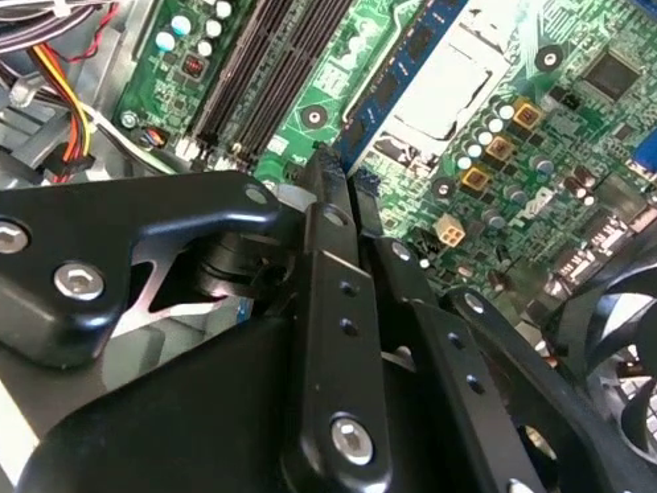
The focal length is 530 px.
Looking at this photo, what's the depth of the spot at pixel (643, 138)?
254mm or so.
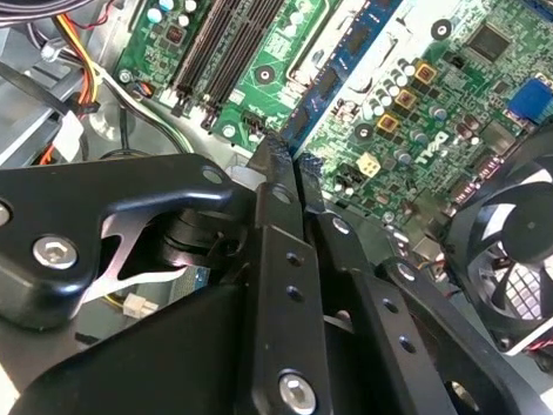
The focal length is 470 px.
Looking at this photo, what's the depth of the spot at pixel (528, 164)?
256mm or so.
